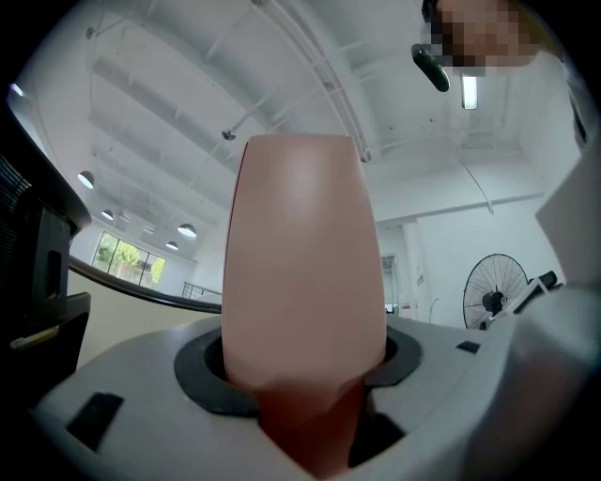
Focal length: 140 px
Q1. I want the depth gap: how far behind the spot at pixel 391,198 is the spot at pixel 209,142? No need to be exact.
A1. 61 centimetres.

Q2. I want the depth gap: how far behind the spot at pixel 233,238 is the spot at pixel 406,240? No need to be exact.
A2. 266 centimetres.

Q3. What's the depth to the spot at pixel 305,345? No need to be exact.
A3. 5 centimetres.

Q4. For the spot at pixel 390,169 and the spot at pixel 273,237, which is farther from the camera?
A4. The spot at pixel 390,169.

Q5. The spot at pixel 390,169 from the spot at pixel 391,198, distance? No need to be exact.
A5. 57 centimetres.

